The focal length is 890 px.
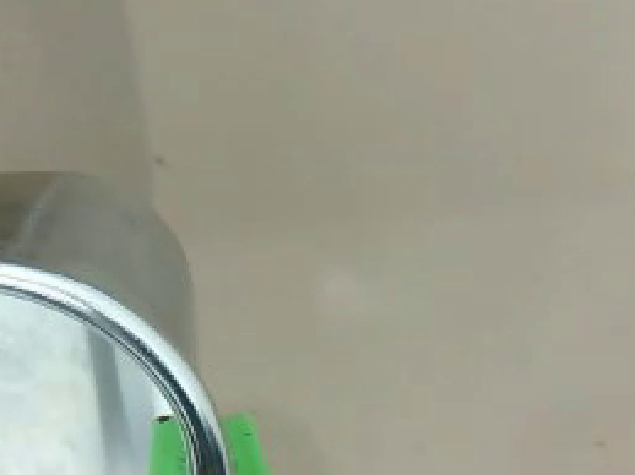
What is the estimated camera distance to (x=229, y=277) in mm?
306

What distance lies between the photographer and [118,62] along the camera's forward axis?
0.283 metres

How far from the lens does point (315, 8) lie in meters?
0.272

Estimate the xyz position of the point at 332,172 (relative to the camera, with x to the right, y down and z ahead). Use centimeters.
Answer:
(0.5, -2.1, 29.0)

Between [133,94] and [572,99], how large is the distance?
142mm

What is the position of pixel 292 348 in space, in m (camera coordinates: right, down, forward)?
(-0.008, 0.039, 0.313)

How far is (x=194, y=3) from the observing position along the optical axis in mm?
274

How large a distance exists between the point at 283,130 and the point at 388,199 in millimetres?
41

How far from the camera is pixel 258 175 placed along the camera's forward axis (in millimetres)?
292

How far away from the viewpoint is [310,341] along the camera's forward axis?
0.311 m

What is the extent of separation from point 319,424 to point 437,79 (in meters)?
0.132

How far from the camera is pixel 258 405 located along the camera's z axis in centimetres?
32.2

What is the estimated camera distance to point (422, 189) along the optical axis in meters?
0.289

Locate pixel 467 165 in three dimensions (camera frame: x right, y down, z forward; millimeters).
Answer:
(48, -23, 285)

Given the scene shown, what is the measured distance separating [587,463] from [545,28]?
161 millimetres

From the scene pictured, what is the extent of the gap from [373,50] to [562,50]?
6.0cm

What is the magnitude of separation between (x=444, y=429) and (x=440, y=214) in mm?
82

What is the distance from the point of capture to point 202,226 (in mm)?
300
